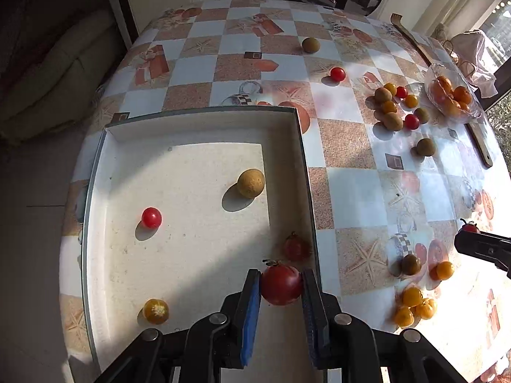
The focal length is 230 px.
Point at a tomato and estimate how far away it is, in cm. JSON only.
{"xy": [281, 284], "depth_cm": 11.0}
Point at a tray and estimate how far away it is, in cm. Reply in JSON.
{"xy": [95, 202], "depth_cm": 16.9}
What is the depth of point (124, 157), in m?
0.204
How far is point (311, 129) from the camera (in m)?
0.244
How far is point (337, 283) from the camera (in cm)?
20.6
